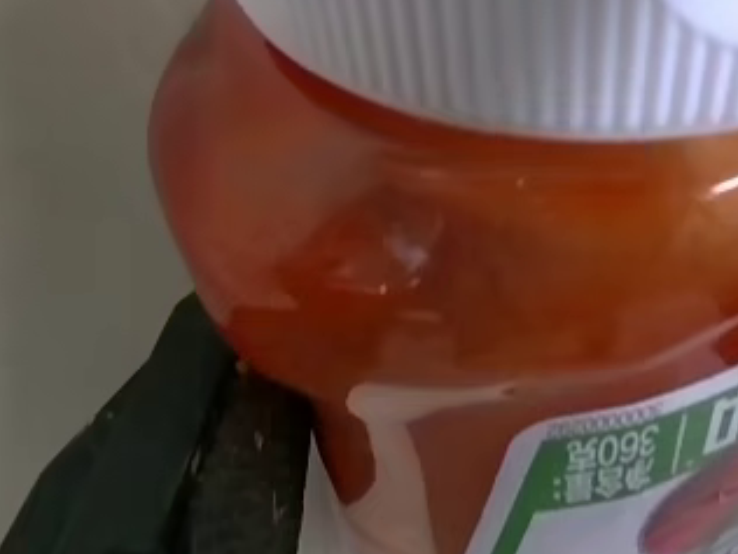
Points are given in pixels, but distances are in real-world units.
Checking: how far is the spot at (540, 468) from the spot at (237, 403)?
Approx. 2.3 centimeters.

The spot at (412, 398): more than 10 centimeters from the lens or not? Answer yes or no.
No.

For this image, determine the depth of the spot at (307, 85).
Approx. 6.0 centimeters.

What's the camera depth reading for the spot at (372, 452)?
Approx. 7.2 centimeters.

